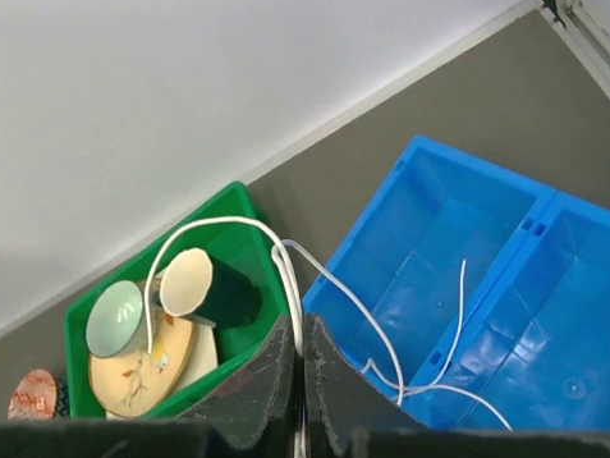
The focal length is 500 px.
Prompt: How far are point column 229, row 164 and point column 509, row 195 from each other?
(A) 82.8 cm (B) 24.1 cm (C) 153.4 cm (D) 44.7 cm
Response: D

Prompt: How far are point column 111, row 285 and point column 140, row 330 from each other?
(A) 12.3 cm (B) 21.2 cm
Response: A

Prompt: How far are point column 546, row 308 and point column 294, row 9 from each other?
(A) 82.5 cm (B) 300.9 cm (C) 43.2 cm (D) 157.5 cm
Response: C

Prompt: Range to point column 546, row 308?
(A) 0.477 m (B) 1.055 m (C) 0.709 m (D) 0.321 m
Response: A

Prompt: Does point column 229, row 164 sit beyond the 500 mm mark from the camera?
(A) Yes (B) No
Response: A

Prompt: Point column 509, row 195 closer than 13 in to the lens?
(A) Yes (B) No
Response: B

